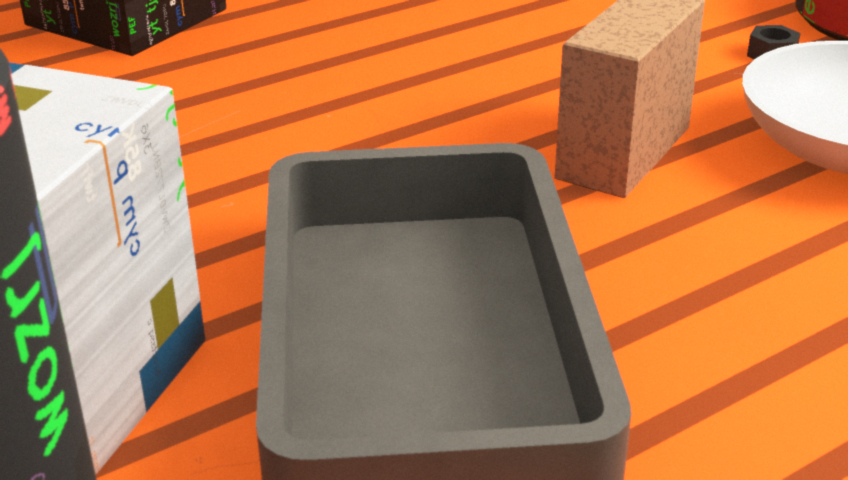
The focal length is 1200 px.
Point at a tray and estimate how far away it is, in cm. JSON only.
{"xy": [431, 323], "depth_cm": 35.6}
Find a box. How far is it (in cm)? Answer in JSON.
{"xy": [626, 92], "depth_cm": 40.0}
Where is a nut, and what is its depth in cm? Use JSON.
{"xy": [770, 39], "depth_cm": 51.2}
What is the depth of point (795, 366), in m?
0.34
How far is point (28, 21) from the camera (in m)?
0.55
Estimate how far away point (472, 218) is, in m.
0.41
